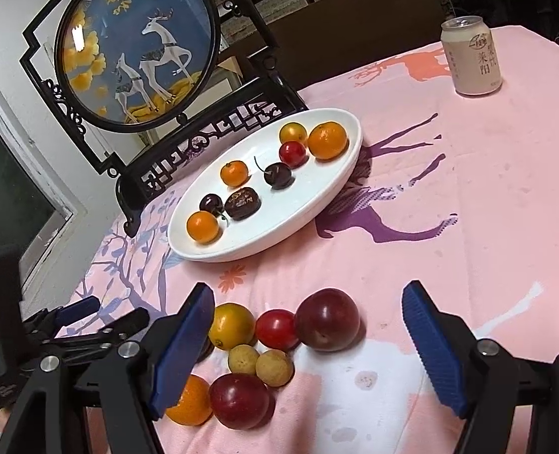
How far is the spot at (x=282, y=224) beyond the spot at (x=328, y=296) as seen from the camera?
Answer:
65 millimeters.
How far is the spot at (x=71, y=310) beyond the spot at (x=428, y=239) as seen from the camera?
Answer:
60 millimeters.
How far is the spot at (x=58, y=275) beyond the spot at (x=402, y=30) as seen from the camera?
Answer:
258 millimeters.
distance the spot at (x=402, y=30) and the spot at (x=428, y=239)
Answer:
999 millimeters.
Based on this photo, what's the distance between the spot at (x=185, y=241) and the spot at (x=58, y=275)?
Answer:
1186 millimeters.
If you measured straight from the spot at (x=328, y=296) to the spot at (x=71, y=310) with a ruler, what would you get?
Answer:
268 millimeters.
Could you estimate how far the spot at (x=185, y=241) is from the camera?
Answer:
350 millimeters.
